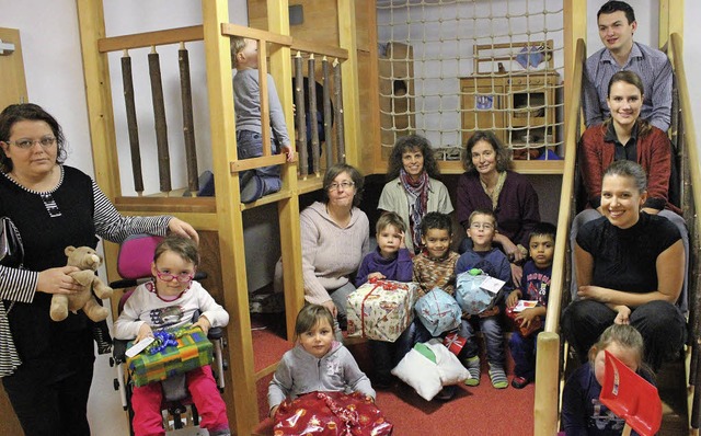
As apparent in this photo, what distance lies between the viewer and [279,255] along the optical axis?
373 cm

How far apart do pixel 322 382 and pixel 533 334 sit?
1116 millimetres

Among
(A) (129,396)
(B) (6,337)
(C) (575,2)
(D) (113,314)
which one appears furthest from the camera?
(C) (575,2)

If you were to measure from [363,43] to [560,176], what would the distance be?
5.25ft

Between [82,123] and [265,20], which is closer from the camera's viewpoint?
[82,123]

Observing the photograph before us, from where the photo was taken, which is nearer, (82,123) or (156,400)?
(156,400)

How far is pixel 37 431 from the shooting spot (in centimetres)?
234

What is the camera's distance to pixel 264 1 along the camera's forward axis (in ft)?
15.0

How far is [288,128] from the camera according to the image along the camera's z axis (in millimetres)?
3402

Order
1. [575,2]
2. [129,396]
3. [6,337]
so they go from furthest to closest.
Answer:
[575,2] → [129,396] → [6,337]

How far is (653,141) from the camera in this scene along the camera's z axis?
3.21 meters

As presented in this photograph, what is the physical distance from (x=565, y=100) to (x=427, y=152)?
2.96 feet

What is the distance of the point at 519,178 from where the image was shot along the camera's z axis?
13.2 feet

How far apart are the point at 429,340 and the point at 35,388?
1843 mm

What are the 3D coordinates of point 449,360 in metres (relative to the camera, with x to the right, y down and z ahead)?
(0.47, 0.68, 3.28)

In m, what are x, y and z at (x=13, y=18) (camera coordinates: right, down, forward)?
(-1.47, -0.87, 3.01)

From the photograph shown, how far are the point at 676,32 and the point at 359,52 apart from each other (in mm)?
1864

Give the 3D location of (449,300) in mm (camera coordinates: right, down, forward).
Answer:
(486, 405, 3383)

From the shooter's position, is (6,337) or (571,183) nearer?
(6,337)

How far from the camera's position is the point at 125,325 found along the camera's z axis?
2551 mm

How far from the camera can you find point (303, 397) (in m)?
2.83

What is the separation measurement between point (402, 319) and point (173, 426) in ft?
3.95

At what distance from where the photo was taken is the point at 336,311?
11.9 ft
